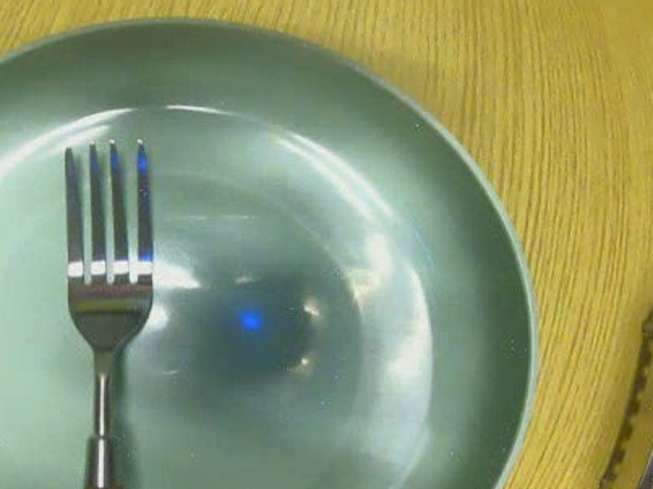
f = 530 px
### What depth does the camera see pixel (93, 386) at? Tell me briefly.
The depth is 136 millimeters.

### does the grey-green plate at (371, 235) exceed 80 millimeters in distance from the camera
yes

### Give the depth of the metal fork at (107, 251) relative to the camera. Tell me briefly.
That's 141 millimeters.

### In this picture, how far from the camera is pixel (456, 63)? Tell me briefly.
Roughly 193 millimeters from the viewpoint.

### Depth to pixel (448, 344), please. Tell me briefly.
Depth: 156 millimeters.

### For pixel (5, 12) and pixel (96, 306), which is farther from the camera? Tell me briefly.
Pixel (5, 12) is deeper.

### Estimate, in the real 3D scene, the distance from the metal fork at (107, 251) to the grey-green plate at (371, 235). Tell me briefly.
Around 77 millimeters.

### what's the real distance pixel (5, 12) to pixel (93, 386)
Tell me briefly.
Roughly 162 millimeters.

